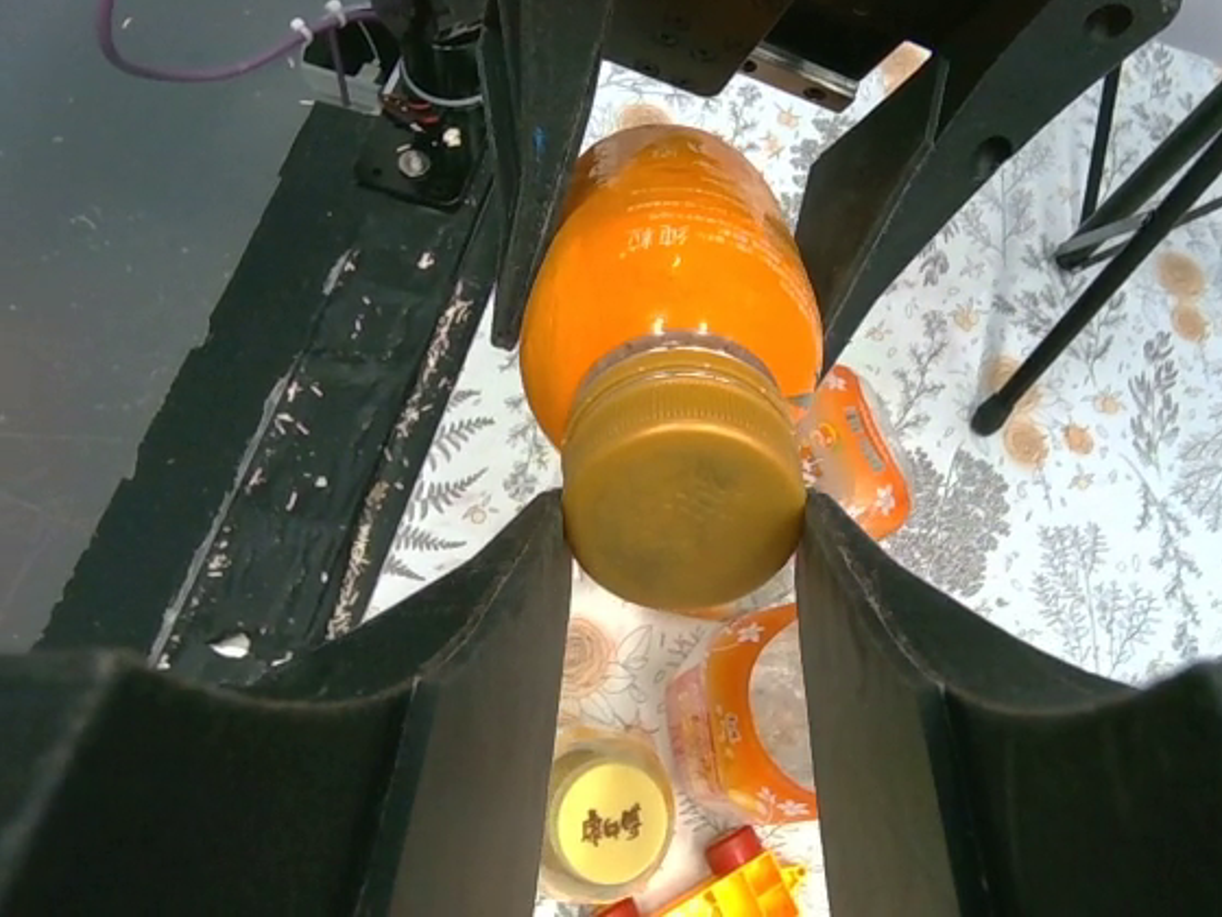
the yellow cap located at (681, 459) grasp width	0.04 meters
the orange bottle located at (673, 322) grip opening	0.06 meters
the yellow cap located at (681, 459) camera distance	0.13 meters
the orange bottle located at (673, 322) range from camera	0.15 meters
